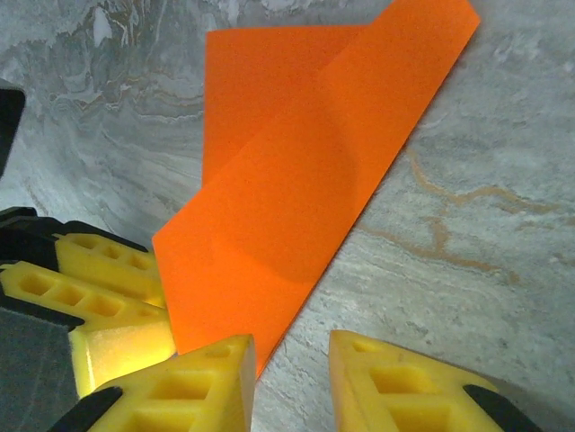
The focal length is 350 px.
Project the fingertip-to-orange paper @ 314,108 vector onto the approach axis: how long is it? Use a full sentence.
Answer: Projected onto the approach axis, the distance from the fingertips to the orange paper @ 314,108 comes to 2.5 centimetres.
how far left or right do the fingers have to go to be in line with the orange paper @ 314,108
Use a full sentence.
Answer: Lining my fingers up with the orange paper @ 314,108 takes a sideways move of 0.6 centimetres right.
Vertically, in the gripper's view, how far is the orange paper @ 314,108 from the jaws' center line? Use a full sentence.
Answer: To line the gripper up with the orange paper @ 314,108 in its own frame, it must move 5.8 centimetres up.
